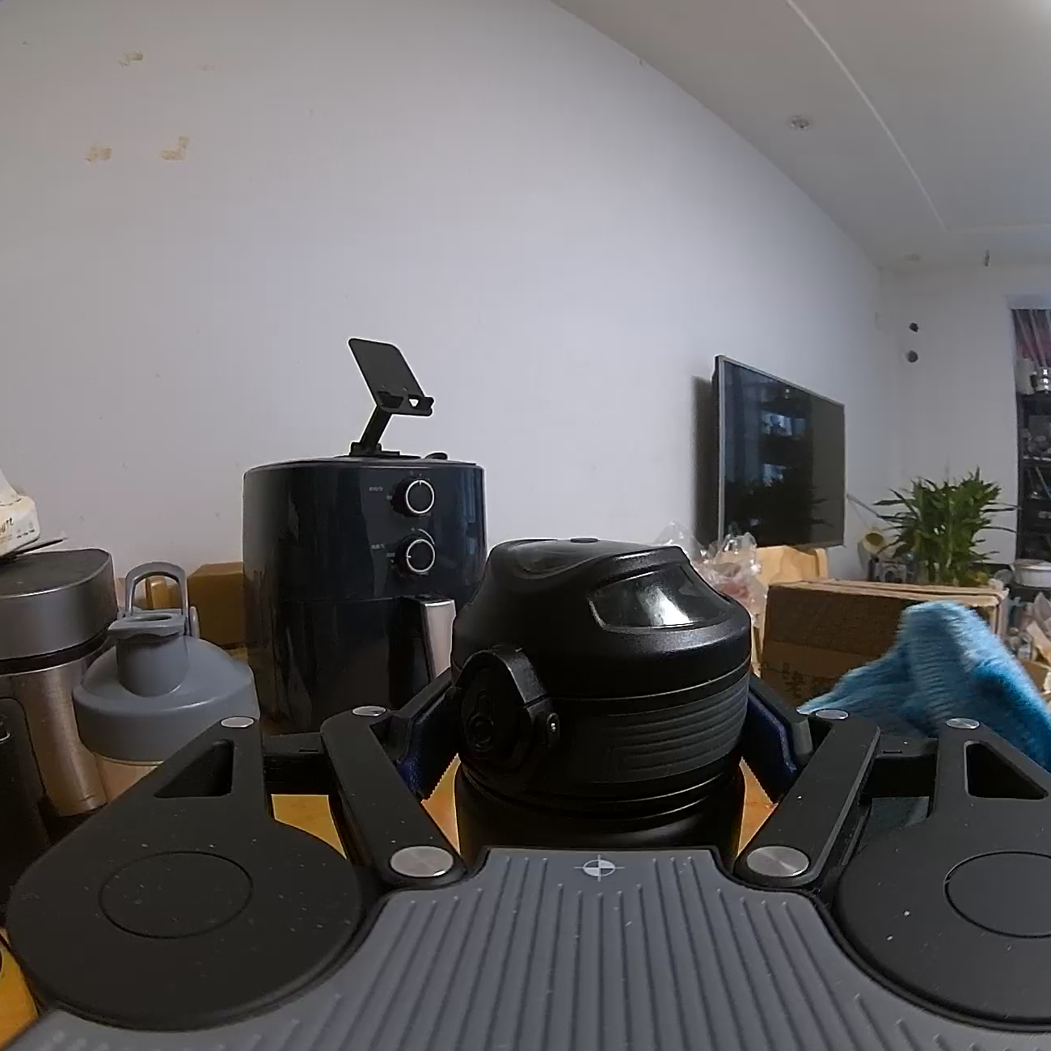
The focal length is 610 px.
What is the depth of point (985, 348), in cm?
273.8
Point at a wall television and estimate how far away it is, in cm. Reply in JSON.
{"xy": [781, 462], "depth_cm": 186.8}
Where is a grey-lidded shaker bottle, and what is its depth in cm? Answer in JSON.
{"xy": [162, 696], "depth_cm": 18.7}
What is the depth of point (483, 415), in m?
1.145
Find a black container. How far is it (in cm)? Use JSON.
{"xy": [603, 688], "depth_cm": 9.9}
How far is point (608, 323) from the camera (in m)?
1.375
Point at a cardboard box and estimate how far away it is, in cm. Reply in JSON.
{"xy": [846, 639], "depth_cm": 54.2}
